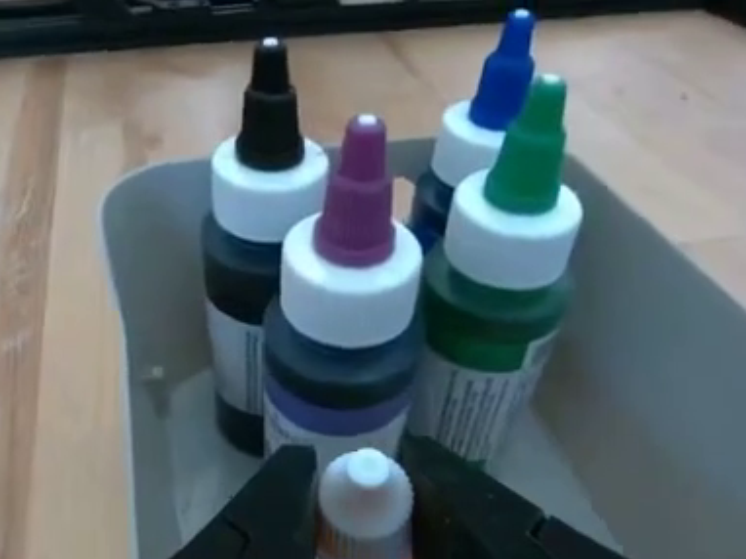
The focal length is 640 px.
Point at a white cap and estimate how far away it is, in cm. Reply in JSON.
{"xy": [504, 249], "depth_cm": 13.2}
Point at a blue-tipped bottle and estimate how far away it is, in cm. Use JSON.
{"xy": [479, 118], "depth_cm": 15.6}
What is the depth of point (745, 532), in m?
0.14
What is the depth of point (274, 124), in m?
0.14
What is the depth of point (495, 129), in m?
0.15
